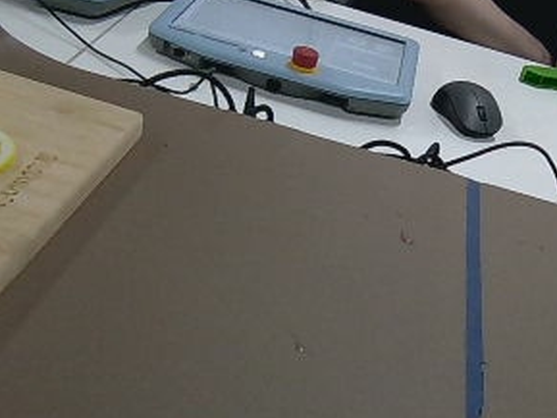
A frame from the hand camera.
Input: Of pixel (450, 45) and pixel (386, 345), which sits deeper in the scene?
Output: Pixel (450, 45).
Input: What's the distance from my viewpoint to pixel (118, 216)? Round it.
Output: 52 centimetres.
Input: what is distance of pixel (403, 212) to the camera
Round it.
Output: 60 centimetres.
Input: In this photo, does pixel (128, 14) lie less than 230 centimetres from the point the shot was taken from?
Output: Yes.
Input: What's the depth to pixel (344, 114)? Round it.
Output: 97 centimetres.
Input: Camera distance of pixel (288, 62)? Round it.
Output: 97 centimetres.
